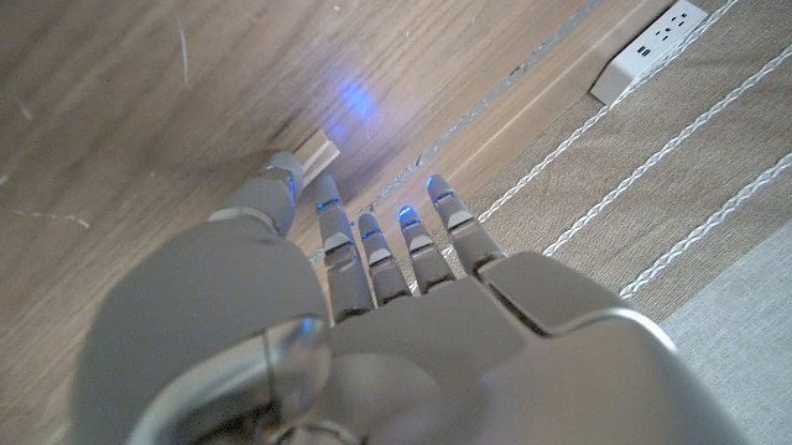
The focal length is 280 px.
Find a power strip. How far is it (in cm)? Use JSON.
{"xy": [681, 19], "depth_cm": 40.0}
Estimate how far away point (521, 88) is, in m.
0.275
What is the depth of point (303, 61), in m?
0.111
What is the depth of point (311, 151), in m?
0.141
